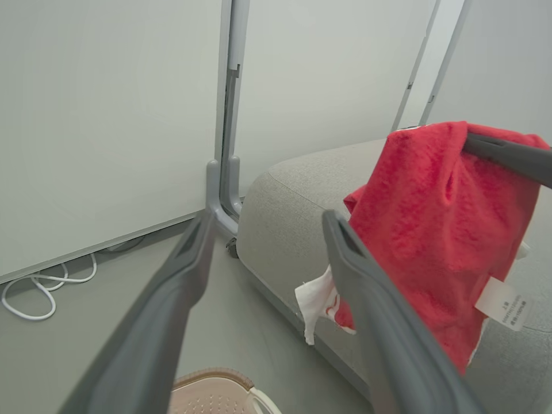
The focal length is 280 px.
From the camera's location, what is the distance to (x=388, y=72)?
1.218m

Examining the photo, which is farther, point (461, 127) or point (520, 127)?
point (520, 127)

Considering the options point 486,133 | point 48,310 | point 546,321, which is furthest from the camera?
point 48,310

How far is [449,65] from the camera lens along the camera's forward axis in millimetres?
1245

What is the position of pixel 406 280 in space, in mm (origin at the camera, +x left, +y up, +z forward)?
(-90, -51, 194)

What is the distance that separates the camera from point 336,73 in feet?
3.252

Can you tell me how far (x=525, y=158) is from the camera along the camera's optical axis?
15.8 cm

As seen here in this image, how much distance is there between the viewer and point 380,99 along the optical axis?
1.291 m

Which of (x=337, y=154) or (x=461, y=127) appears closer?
(x=461, y=127)

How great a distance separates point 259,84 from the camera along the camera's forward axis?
790 millimetres

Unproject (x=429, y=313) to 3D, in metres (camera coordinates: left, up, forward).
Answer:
(-0.103, -0.072, 0.188)

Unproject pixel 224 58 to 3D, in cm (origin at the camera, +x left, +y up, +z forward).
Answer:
(12.7, 37.0, 68.5)

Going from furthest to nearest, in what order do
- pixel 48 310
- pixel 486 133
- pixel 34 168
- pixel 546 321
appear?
pixel 48 310 > pixel 34 168 > pixel 546 321 > pixel 486 133

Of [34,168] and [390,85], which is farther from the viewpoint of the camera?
[390,85]

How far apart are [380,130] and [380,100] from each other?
0.189 metres

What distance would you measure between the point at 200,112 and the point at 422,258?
2.164ft

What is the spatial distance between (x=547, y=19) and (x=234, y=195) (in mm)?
1322

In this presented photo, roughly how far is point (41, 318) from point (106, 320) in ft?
0.424

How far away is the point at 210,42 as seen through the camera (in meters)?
0.637

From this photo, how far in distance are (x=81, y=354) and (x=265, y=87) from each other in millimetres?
774

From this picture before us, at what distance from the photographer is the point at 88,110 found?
538mm

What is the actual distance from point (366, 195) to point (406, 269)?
58 millimetres

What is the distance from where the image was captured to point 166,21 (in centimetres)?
55.6
